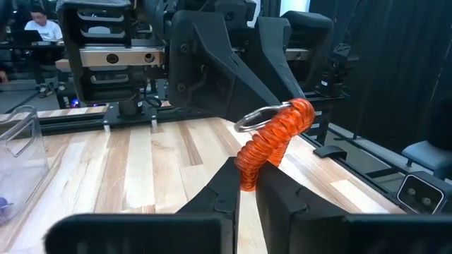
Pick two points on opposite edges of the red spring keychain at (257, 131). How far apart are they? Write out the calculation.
Physical size ≈ 2.5 cm
Opposite edges: (243, 119), (284, 153)
Size in pixels = √((284 - 243)² + (153 - 119)²) = 53 px
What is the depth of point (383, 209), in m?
0.310
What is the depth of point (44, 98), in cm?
298.6
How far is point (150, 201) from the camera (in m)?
0.322
